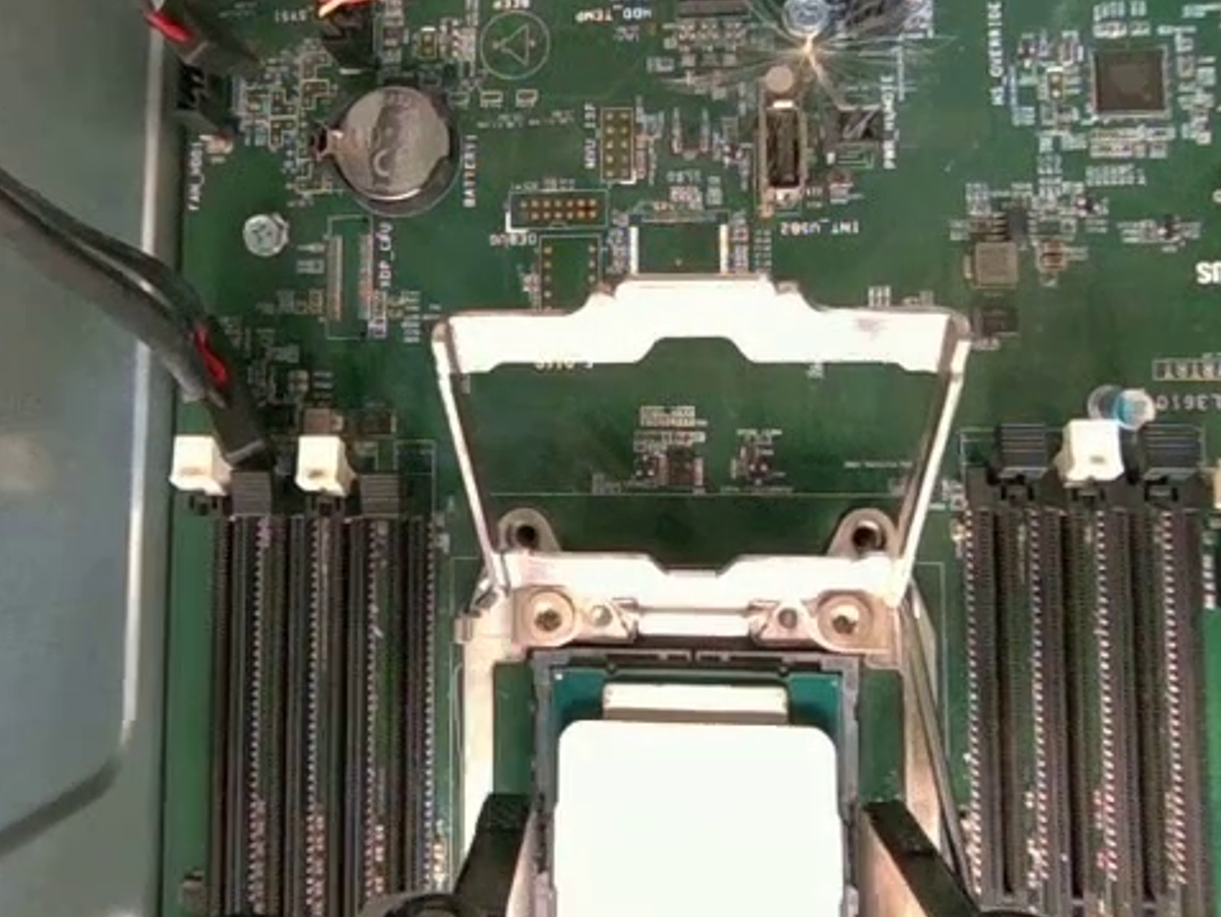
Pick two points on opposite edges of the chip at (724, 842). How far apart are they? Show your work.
Physical size ≈ 4.3 cm
Edge pixels: (553, 842), (841, 842)
Size in pixels = 841 - 553 = 288 px
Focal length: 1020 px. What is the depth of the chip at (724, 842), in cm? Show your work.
Distance = focal length * physical size / size in pixels = 1020 * 4.3 / 288 = 15.2 cm
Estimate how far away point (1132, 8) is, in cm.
16.6
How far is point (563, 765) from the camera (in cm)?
15.6
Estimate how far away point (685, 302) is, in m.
0.112
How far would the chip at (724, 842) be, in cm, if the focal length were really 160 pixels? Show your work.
Distance = focal length * physical size / size in pixels = 160 * 4.3 / 288 = 2.4 cm
